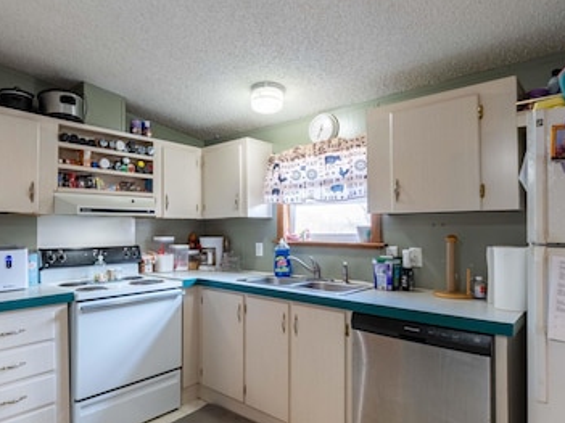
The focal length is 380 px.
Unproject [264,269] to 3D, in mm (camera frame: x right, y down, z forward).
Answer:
(-194, 527, 3452)

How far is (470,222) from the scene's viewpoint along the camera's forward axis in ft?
8.27

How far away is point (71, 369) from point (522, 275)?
2.47 m

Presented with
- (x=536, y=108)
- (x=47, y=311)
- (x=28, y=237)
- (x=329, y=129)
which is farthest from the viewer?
(x=329, y=129)

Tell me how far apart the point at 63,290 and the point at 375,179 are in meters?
2.12

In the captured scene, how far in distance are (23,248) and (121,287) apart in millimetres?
691

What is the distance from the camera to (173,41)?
7.46 ft

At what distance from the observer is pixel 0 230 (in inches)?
91.4

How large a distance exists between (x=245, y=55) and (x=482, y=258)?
6.17 feet

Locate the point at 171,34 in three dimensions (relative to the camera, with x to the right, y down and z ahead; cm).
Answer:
(-68, -105, 221)

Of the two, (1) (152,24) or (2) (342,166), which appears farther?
(2) (342,166)

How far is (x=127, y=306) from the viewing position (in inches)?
93.4

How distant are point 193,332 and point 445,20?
8.31ft

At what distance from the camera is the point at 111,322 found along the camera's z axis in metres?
2.28

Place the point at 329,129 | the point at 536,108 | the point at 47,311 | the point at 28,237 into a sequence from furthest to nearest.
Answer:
the point at 329,129 → the point at 28,237 → the point at 47,311 → the point at 536,108

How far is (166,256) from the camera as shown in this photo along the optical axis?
3263 millimetres

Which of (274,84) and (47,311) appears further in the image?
(274,84)

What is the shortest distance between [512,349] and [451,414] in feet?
1.26

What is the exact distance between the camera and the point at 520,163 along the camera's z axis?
2191 mm

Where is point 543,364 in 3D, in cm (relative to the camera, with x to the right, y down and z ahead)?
(91, 55, 152)

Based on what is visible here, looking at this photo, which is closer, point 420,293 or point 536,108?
point 536,108

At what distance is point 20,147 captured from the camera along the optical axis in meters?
2.22

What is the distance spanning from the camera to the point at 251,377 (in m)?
2.56
